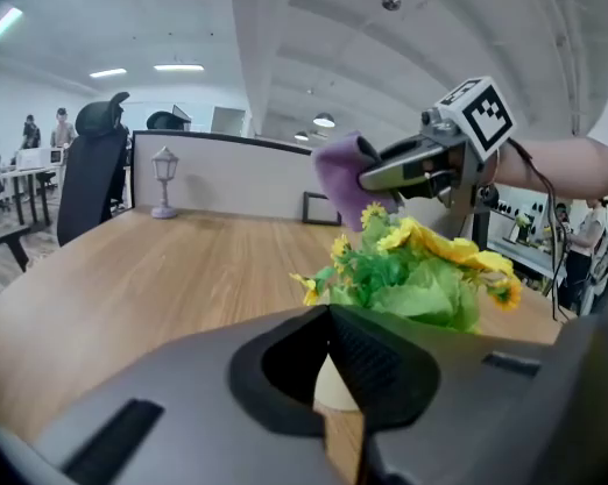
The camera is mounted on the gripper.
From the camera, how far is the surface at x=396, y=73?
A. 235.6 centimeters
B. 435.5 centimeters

A

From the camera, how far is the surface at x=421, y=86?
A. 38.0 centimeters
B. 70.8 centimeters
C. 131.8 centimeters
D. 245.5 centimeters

D

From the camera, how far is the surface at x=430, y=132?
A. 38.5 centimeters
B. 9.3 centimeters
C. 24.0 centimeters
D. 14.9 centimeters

D

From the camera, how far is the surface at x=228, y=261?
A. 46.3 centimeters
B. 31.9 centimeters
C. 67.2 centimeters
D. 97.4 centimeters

B

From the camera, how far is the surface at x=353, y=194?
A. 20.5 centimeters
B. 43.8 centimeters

A

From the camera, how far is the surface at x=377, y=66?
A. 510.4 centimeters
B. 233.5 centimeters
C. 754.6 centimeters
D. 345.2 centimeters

B

